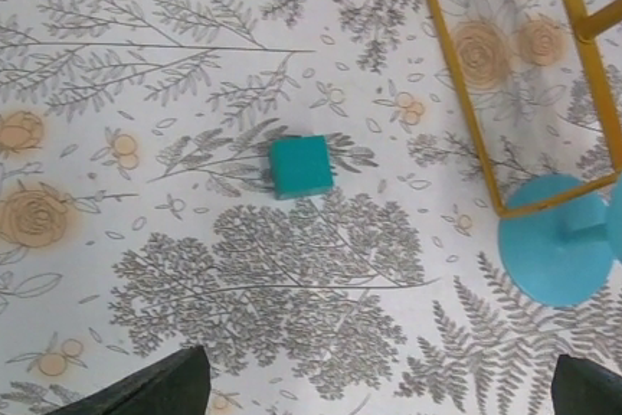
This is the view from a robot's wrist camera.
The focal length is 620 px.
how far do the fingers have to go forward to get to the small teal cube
About 5.8 inches
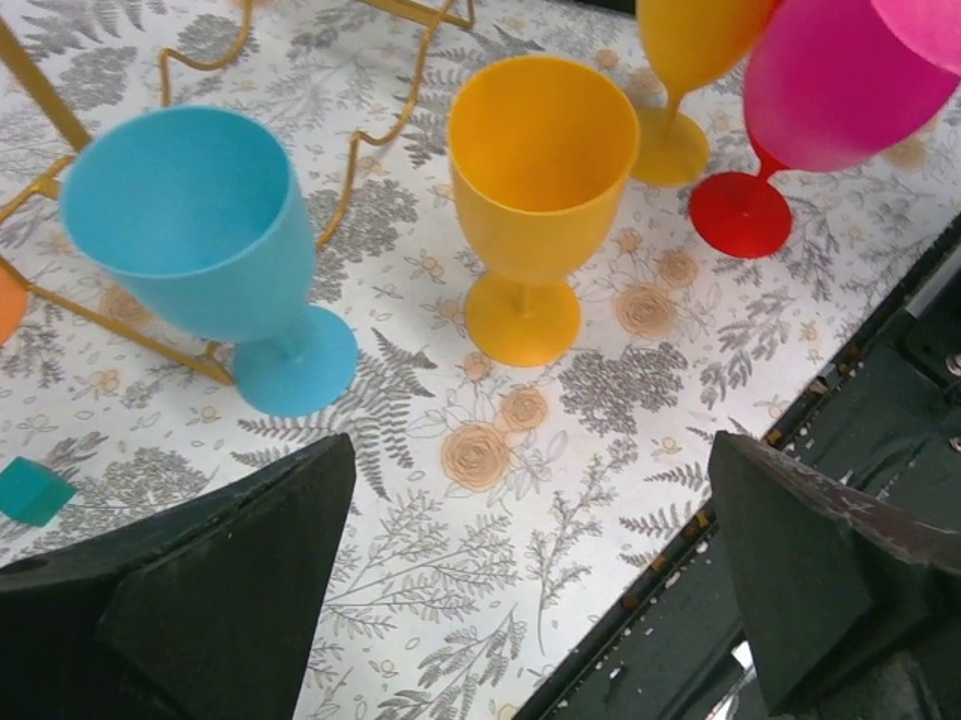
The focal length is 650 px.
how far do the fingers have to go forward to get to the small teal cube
About 3.2 inches
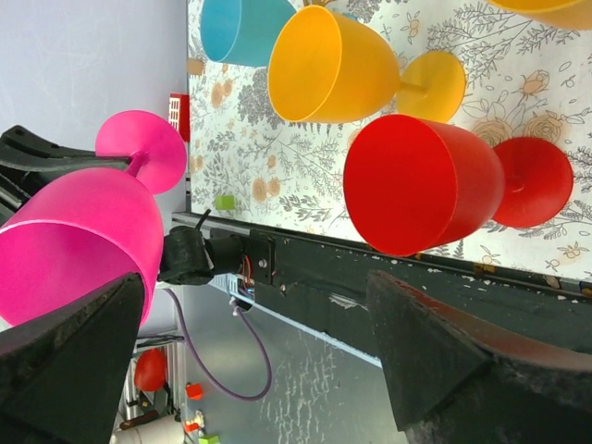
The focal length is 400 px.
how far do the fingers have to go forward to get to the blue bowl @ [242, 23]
About 11.7 inches
